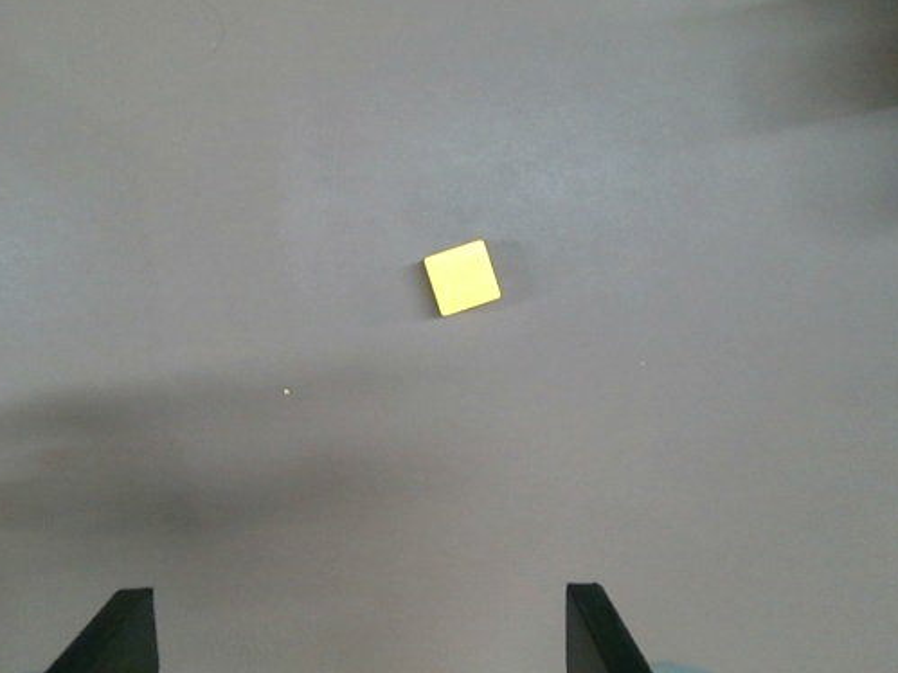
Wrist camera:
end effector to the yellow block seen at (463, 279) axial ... 0.398 m
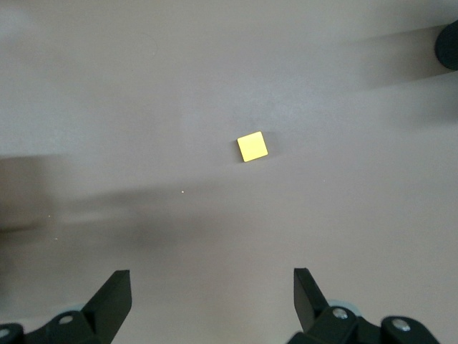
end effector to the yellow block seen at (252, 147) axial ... 0.398 m
